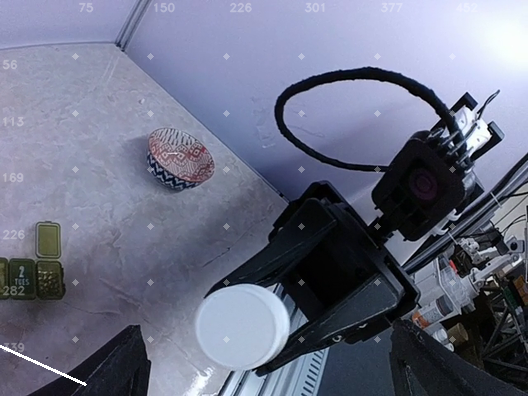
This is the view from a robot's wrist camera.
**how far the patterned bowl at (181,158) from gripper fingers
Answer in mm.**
437

